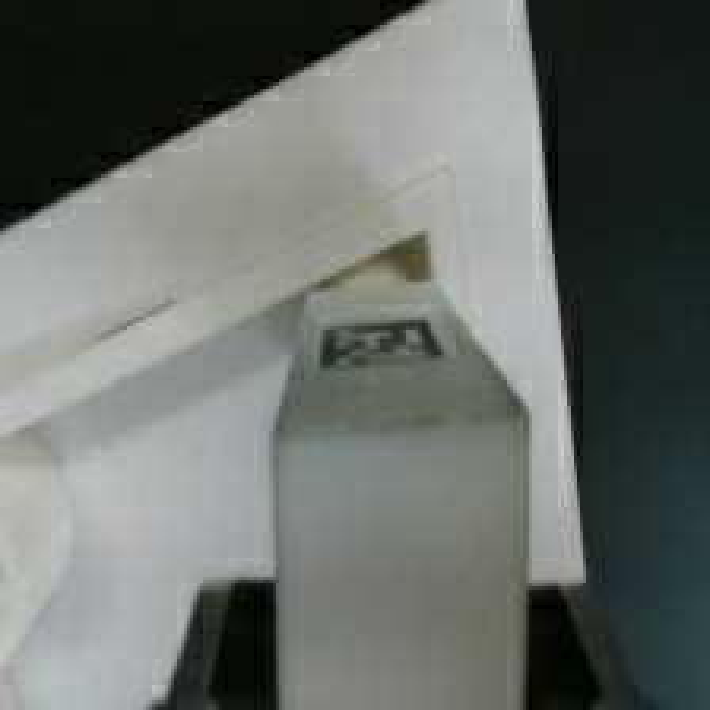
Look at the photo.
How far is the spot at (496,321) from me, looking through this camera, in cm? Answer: 11.9 cm
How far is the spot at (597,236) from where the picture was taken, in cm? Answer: 14.2 cm
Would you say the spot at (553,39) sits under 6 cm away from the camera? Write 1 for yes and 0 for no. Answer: 0
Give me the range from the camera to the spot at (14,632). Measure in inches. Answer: 5.2 in
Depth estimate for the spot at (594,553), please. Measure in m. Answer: 0.159 m
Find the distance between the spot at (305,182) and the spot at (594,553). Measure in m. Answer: 0.113 m
